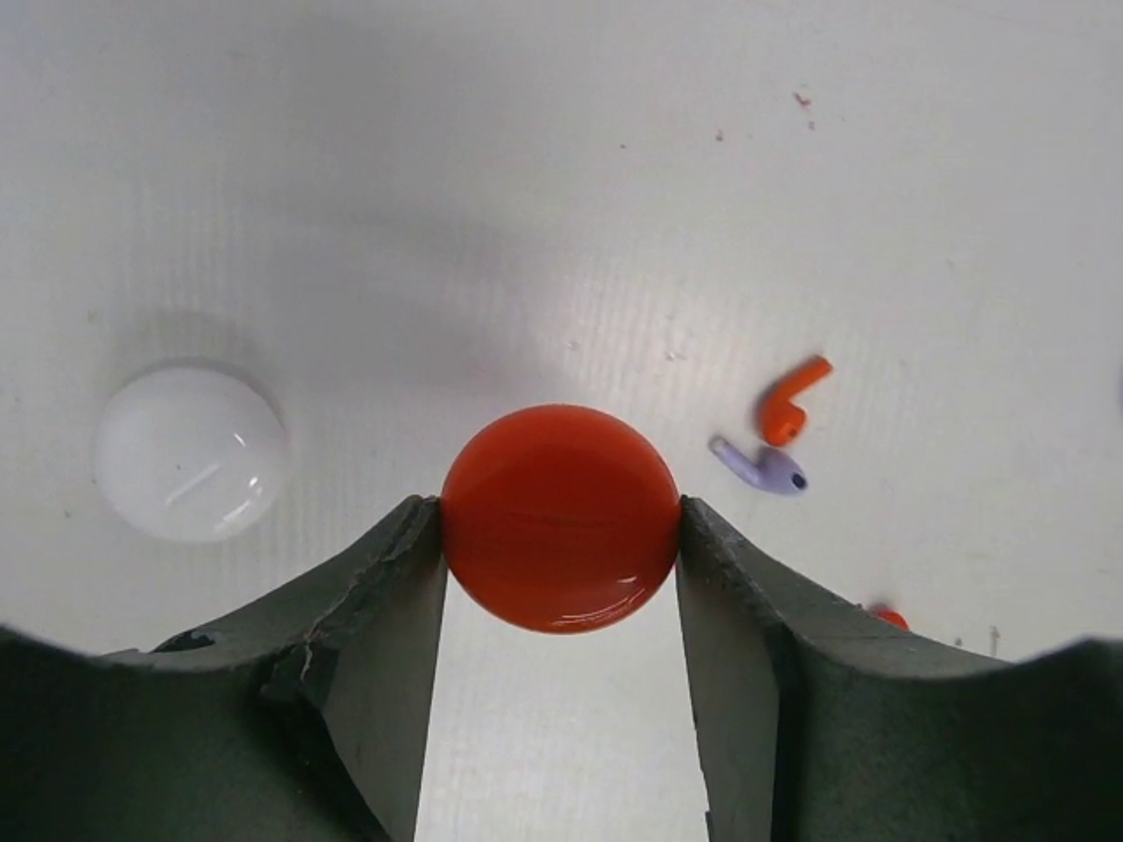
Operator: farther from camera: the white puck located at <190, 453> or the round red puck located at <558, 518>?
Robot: The white puck.
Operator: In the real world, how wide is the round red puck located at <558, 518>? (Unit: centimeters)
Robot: 4.6 centimeters.
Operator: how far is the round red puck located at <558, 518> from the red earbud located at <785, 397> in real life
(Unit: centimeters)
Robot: 11.7 centimeters.
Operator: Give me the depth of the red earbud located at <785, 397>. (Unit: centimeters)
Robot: 22.1 centimeters.
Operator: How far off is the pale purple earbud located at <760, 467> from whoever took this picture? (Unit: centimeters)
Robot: 22.8 centimeters.
